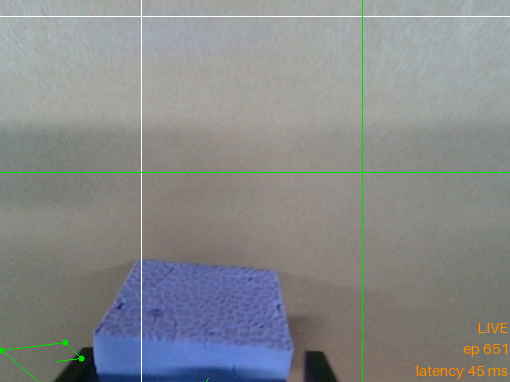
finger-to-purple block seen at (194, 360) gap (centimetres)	5
